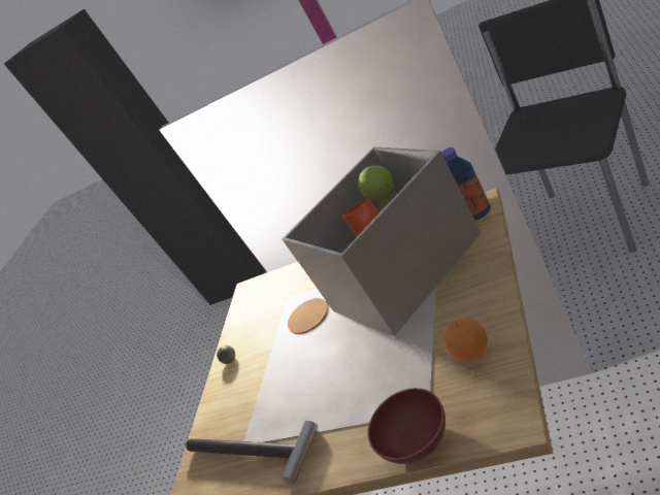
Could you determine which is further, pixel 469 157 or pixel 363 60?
pixel 469 157

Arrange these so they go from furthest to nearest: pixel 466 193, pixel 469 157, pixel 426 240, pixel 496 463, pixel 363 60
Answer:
pixel 469 157, pixel 363 60, pixel 466 193, pixel 426 240, pixel 496 463

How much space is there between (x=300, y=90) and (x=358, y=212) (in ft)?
1.422

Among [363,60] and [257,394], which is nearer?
[257,394]

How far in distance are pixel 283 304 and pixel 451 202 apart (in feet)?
1.603

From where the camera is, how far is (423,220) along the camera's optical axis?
1241mm

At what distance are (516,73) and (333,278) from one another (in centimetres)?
158.5

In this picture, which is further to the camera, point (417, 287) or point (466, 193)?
point (466, 193)

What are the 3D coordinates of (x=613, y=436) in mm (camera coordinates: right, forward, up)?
(823, 1854, -550)

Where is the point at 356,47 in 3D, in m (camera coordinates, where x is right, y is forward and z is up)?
(0.060, 1.460, 0.457)

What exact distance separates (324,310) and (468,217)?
0.374 metres

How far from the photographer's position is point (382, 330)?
1.272 meters

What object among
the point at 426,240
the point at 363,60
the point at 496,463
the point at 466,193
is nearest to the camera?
the point at 496,463

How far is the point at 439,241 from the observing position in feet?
4.195

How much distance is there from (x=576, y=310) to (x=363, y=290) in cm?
136.2

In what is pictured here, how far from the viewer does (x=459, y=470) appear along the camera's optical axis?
0.981 metres

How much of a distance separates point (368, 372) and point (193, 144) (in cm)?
80.4

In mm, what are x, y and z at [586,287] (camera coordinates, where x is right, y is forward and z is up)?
(933, 2323, -145)

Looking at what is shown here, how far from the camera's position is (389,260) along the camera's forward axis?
1204 millimetres

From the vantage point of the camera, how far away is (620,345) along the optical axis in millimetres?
2068

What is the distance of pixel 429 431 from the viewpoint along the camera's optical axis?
3.378 ft

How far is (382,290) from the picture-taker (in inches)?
47.47

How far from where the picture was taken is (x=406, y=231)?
1.219 meters
